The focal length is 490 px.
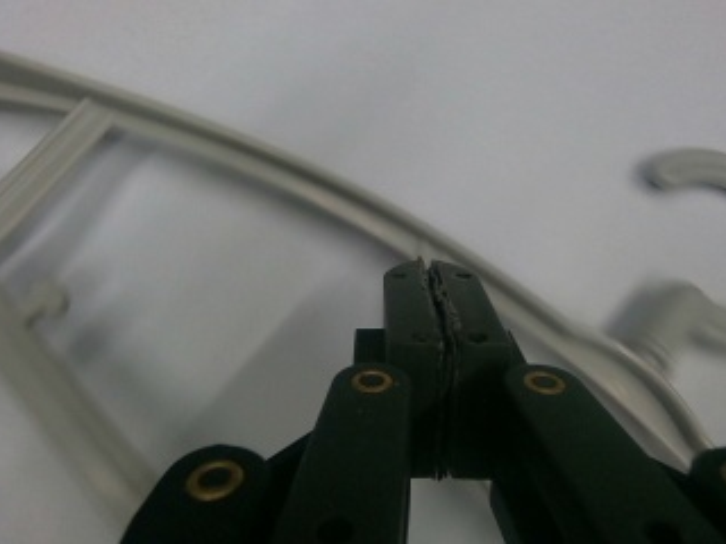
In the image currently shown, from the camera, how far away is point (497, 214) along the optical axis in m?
0.156

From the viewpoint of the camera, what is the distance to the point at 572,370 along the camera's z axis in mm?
126

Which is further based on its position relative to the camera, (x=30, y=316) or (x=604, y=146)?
(x=604, y=146)

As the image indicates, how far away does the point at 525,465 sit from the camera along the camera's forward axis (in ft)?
0.213

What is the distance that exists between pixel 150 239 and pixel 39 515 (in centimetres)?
7.7

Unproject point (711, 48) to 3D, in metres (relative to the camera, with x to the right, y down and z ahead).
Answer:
(0.132, -0.085, 0.180)

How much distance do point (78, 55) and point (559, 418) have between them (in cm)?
19.3

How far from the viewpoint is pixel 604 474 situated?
5.4cm

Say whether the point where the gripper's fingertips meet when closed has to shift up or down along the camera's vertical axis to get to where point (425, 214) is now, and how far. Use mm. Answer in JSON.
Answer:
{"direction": "up", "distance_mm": 26}

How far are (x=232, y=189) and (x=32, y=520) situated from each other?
0.335 ft

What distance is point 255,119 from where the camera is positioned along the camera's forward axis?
167 millimetres

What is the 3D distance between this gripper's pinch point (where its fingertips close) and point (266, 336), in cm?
5.1

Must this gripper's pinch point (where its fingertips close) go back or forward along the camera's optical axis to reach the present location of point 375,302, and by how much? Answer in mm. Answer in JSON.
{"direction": "forward", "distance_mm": 32}

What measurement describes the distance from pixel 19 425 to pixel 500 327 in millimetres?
127

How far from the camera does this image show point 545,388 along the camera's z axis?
0.234 feet

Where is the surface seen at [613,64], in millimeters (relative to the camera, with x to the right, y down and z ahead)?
(93, -77, 177)

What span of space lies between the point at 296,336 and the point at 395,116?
8.2 cm

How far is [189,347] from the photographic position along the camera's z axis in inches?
5.50

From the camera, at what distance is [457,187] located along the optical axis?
159 mm

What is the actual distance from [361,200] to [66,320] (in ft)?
0.302

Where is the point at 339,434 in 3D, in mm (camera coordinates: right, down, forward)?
(-3, 21, 63)

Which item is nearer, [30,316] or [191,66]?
[30,316]

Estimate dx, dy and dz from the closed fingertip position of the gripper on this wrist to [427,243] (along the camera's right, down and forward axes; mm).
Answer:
(5, -16, 37)

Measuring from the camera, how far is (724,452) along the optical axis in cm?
6.0

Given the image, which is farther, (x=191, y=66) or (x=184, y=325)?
(x=191, y=66)
